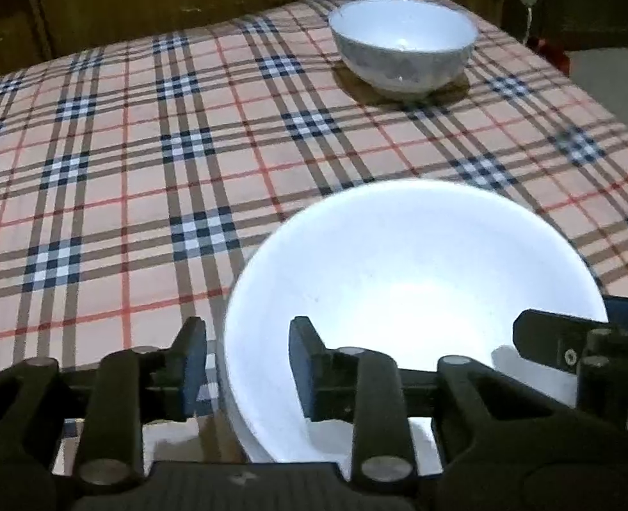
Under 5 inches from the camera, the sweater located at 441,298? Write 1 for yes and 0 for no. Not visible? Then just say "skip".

skip

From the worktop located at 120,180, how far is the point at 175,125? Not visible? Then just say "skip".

approximately 3.0 inches

